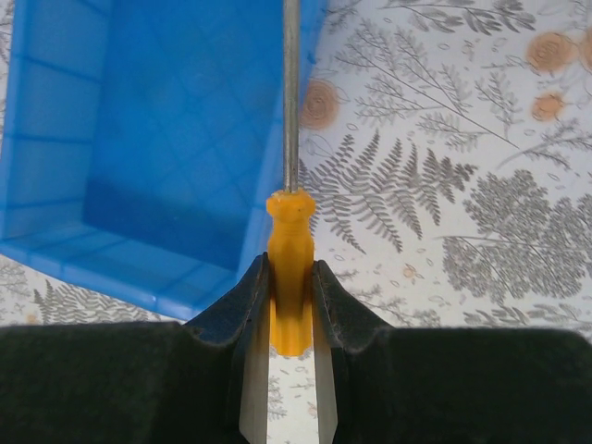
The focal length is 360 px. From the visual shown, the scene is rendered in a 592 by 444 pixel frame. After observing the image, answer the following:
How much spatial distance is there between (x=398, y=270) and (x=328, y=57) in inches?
7.16

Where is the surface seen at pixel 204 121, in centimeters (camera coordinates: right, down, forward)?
(-7.9, -8.4, 31.0)

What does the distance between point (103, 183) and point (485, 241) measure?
337mm

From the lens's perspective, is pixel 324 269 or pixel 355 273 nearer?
pixel 324 269

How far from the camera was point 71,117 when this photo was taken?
30.0cm

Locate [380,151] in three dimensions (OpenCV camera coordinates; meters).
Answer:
(0.066, -0.056, 0.292)

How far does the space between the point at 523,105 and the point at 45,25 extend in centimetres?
35.2

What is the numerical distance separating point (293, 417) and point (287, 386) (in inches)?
1.28

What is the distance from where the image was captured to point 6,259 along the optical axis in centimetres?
37.3

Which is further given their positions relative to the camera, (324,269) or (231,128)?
(231,128)

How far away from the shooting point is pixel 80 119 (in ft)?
1.014

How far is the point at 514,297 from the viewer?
0.953 feet

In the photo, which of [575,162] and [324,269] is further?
[575,162]

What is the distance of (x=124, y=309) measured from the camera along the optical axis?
1.169 ft

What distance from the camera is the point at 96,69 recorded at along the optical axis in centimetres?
31.0

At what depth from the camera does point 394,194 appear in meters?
0.295

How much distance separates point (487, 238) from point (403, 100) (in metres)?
0.128

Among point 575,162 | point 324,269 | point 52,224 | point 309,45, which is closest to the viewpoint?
point 324,269

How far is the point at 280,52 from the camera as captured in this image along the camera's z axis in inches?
11.46

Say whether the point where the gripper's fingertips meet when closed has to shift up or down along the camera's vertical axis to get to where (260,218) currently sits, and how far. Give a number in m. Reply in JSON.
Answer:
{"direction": "up", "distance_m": 0.020}

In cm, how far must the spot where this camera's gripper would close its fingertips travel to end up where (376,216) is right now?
16.7

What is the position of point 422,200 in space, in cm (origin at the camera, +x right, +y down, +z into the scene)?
(10.0, -1.6, 29.2)

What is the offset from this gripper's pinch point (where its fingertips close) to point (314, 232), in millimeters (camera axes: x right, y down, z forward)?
(16, -9, 162)

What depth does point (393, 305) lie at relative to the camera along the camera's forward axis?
0.309m

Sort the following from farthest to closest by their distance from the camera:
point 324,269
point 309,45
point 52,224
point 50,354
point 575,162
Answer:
1. point 52,224
2. point 575,162
3. point 309,45
4. point 324,269
5. point 50,354

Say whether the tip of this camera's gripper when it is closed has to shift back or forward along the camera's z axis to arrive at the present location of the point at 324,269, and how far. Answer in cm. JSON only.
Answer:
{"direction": "back", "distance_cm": 2.2}

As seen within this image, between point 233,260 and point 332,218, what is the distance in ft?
0.312
